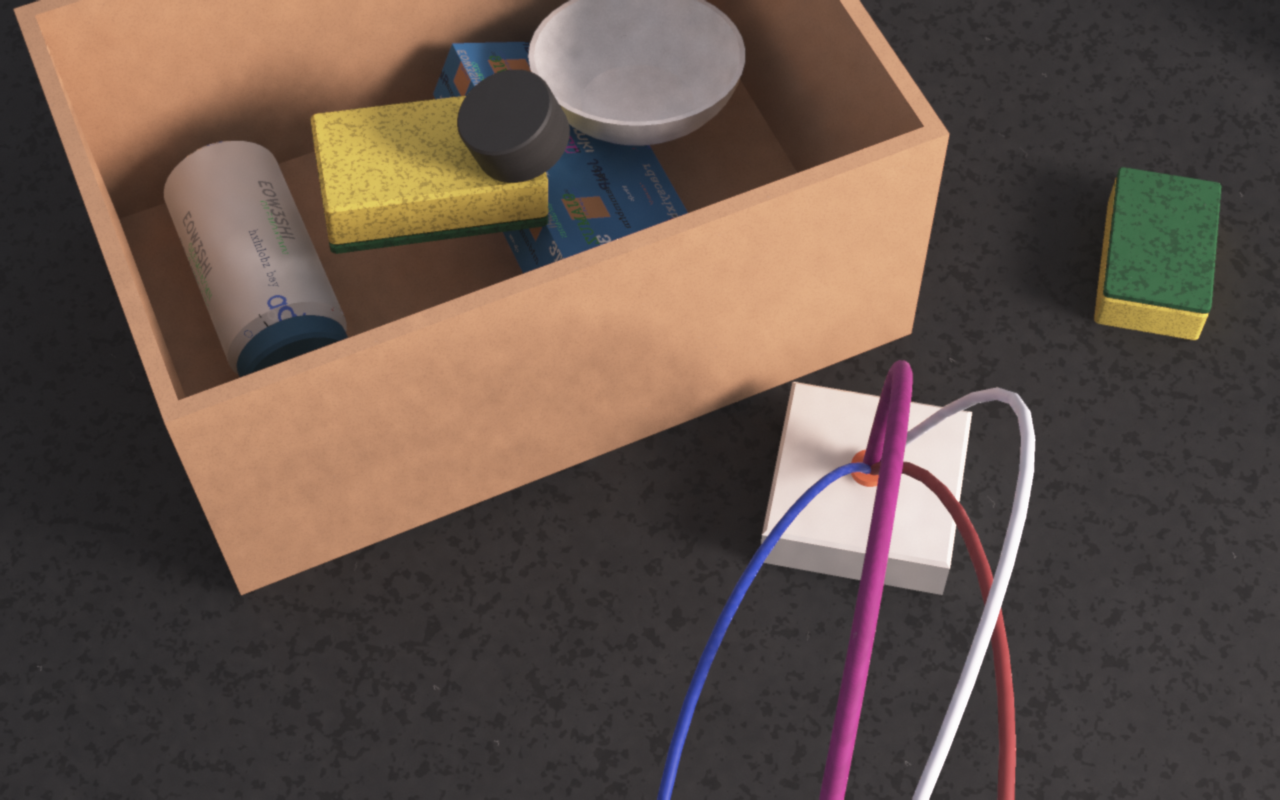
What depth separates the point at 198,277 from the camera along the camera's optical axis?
1016 mm

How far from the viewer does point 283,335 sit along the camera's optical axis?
972 millimetres

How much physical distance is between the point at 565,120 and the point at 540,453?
0.168 meters

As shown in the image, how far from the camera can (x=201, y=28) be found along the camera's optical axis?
0.999m

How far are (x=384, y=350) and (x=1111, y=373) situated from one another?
407 millimetres

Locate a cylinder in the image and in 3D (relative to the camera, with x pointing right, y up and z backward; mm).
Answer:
(513, 126), at (-62, 133, -938)

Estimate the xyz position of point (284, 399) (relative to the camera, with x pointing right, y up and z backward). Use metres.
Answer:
(-0.156, 0.000, -0.847)

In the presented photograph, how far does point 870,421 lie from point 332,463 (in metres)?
0.272

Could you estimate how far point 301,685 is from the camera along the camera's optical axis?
94.3cm

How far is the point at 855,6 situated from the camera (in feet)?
3.087

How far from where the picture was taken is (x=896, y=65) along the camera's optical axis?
0.921 metres

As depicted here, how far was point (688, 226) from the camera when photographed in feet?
2.866

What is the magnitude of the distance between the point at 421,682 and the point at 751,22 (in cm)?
41.1

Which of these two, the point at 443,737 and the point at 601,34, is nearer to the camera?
the point at 443,737

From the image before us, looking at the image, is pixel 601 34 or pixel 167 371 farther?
pixel 601 34

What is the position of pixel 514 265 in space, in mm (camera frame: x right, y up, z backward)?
(-70, 75, -1068)

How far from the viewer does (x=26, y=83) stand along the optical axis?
1146 millimetres

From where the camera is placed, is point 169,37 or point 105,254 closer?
point 105,254

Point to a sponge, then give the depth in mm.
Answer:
[1158,253], 1030 mm
